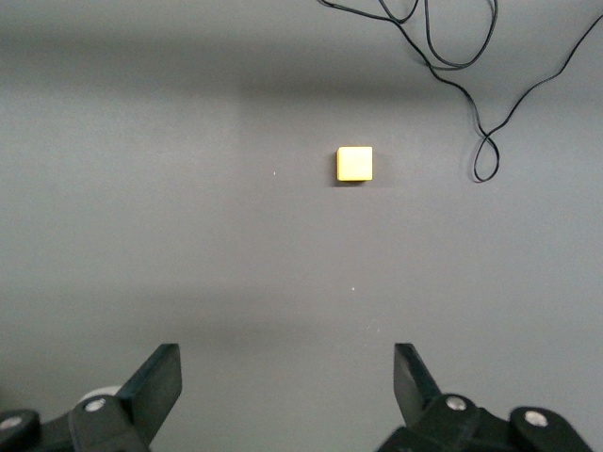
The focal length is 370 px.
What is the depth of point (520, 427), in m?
0.093
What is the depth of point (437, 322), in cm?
62.9
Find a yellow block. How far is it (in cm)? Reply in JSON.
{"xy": [354, 159], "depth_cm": 55.4}
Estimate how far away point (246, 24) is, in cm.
58.6
